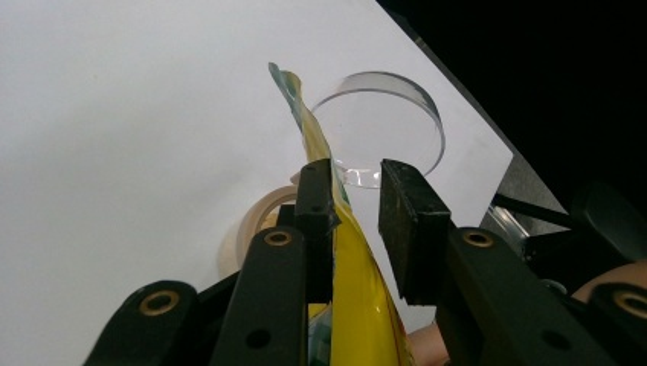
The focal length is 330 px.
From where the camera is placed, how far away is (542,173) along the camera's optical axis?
128.7cm

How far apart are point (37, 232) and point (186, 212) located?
97mm

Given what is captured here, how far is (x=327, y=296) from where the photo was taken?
83 millimetres

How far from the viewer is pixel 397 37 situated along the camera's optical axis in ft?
1.466

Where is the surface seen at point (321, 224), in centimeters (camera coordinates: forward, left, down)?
(8.0, 0.1, 1.0)

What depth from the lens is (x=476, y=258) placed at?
6.7cm

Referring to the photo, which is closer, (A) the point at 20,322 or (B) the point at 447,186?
(A) the point at 20,322

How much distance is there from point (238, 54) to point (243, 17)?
0.048 metres

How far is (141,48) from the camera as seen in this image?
0.966 feet

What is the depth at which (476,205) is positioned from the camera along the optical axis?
419mm

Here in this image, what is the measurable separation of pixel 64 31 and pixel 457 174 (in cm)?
42.6

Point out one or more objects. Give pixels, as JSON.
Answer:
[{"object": "clear cup", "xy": [382, 125]}]

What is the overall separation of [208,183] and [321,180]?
212 mm

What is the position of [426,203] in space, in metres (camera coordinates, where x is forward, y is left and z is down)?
(0.082, -0.025, 0.005)

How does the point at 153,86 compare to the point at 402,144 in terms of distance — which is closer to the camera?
the point at 402,144

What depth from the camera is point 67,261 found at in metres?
0.228

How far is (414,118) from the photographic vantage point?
0.568 feet

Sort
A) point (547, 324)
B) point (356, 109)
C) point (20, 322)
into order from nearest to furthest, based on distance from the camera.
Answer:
point (547, 324) < point (356, 109) < point (20, 322)
